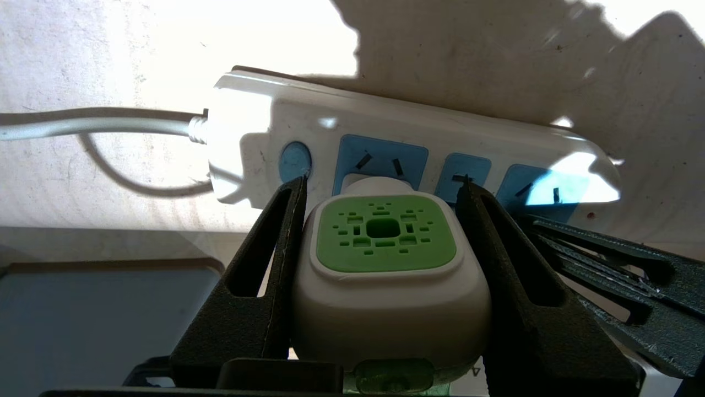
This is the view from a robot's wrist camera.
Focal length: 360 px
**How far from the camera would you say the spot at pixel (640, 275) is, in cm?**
12.5 centimeters

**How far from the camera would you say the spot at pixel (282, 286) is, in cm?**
8.0 centimeters

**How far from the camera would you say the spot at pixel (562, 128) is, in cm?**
16.5 centimeters

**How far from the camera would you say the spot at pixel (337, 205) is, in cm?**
9.8 centimeters

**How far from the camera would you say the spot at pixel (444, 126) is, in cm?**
13.5 centimeters

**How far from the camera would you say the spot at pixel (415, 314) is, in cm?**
7.4 centimeters

